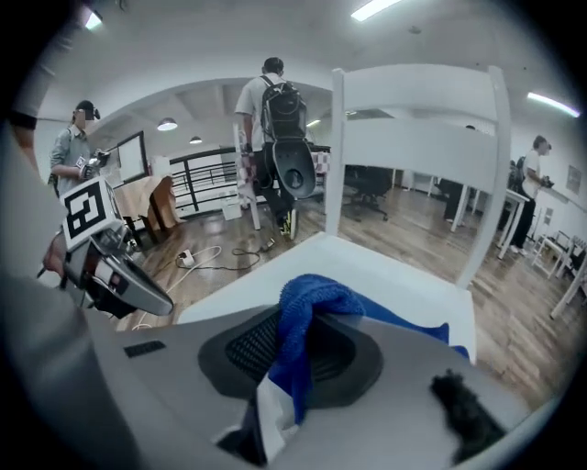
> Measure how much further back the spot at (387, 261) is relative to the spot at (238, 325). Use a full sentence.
Seen from the camera, the spot at (387, 261) lies further off than the spot at (238, 325) by about 20.4 cm.
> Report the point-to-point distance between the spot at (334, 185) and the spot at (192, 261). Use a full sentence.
The Euclidean distance from the spot at (334, 185) to the spot at (192, 261) measures 117.6 cm.
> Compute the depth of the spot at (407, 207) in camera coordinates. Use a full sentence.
The spot at (407, 207) appears at a camera distance of 210.6 cm.
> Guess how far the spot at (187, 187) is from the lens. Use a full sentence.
The spot at (187, 187) sits 188.2 cm from the camera.
